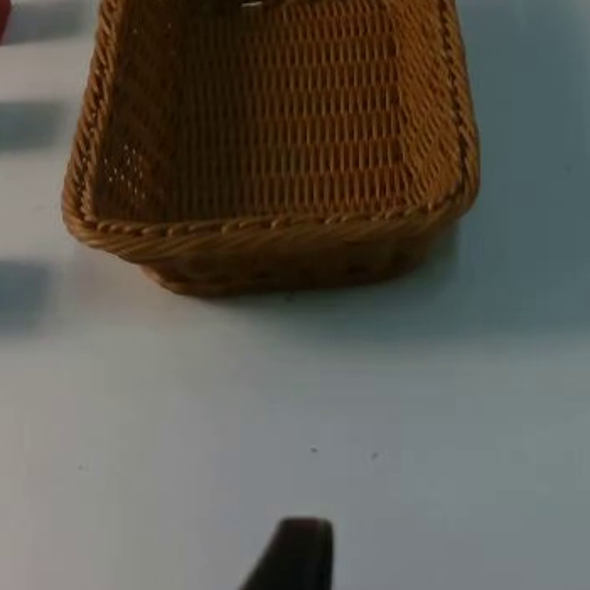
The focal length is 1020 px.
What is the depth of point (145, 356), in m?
0.502
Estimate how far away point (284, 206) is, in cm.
55.9
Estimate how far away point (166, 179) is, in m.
0.575
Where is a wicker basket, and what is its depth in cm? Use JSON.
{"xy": [275, 137], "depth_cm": 59.7}
